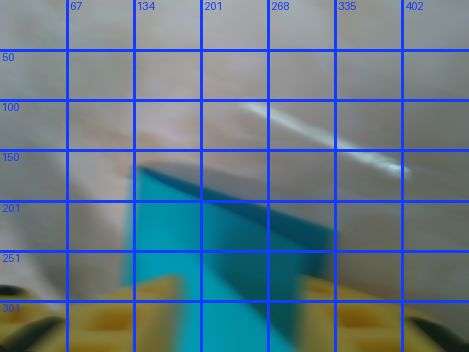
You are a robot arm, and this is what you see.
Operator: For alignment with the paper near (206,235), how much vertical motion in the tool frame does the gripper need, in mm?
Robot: 4mm up
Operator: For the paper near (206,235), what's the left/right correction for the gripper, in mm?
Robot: 12mm to the left
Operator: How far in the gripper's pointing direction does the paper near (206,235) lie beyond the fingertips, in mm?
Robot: 23mm
